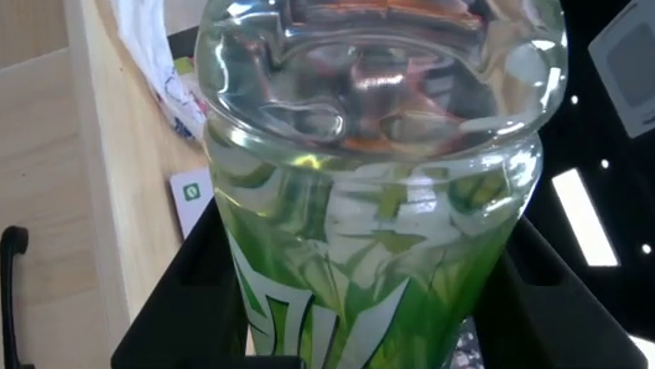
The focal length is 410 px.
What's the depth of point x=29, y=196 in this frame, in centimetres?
~37.2 centimetres
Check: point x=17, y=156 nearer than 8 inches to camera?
no
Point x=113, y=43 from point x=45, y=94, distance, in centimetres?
~8.4 centimetres
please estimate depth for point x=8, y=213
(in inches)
~14.6 inches
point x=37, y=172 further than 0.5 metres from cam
no
